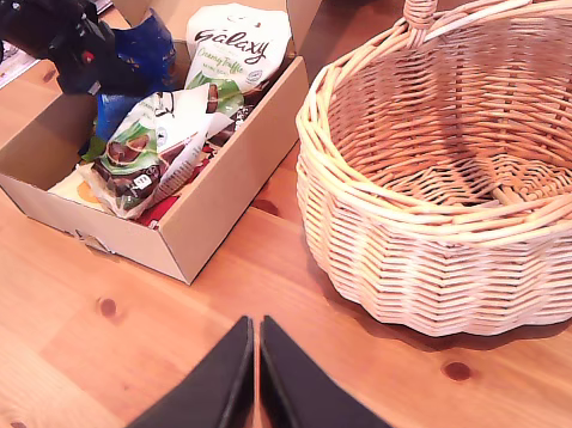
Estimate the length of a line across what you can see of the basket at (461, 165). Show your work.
Real span ≈ 20.2 cm
Opposite edges: (459, 7), (459, 331)
Apparent span = 331 - 7 = 324 px
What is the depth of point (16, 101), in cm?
64.9
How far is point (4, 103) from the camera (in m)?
0.65
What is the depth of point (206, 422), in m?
0.08
